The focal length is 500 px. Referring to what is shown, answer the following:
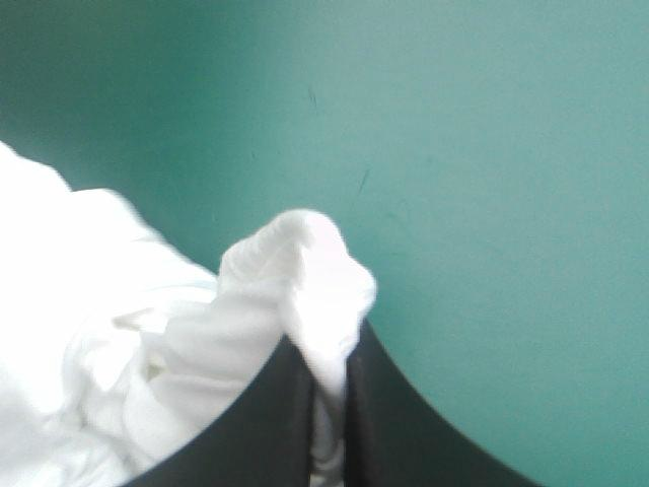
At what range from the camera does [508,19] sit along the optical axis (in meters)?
0.287

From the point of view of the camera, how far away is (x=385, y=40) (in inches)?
11.42

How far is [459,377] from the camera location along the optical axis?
0.288m

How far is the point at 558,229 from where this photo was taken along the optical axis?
0.287m

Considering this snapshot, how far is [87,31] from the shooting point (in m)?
0.296

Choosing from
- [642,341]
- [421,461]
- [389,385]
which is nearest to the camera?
[421,461]

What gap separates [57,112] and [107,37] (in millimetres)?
53

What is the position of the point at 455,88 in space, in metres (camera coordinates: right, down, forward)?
(0.076, -0.075, 0.289)

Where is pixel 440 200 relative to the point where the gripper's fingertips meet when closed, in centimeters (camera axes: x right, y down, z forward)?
(6.6, -4.3, 16.8)

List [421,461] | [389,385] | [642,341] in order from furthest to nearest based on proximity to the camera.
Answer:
[642,341] → [389,385] → [421,461]

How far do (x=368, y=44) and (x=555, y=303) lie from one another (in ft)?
0.600

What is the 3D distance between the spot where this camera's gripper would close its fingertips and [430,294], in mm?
178

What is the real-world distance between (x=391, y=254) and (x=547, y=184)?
0.317 ft

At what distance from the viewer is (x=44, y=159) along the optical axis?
0.297 m

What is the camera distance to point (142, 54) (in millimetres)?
295

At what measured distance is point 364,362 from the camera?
9.4cm

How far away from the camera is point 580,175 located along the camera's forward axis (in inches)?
11.29

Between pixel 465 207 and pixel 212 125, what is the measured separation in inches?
6.10

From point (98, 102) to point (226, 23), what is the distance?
88 millimetres

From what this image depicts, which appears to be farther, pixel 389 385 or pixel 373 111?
pixel 373 111

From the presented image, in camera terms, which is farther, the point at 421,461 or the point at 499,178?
the point at 499,178

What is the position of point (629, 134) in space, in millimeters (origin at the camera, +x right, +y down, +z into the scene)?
(173, -48, 285)

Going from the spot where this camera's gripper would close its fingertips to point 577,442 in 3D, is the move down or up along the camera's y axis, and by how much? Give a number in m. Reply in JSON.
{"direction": "down", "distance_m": 0.093}

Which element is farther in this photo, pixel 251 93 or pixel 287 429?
pixel 251 93

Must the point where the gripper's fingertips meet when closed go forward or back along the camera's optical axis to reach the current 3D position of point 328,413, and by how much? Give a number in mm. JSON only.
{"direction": "back", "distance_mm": 21}

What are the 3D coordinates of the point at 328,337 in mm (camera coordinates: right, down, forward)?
(1, 24, 104)

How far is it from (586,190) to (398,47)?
13.5cm
